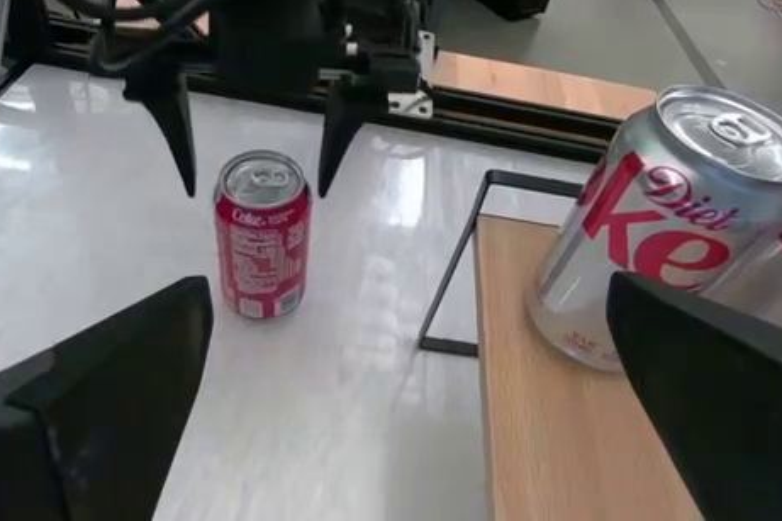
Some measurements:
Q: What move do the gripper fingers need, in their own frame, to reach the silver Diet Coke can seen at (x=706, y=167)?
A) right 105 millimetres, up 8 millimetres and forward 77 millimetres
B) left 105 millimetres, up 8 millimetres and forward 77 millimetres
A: A
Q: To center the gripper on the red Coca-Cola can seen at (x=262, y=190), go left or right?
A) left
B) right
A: A
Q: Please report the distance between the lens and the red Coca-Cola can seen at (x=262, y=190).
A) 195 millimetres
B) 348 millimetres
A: B
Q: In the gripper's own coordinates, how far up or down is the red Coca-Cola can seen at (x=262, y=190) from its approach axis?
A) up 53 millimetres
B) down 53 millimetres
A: B
